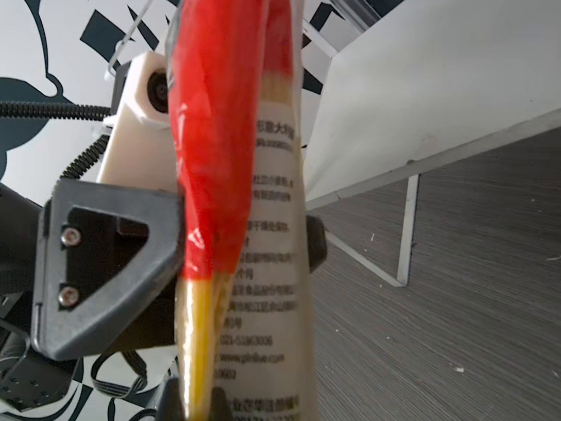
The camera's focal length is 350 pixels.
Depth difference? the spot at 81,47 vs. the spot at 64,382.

31.9 centimetres

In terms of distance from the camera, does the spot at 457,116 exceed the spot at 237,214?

yes

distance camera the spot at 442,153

23.8 centimetres

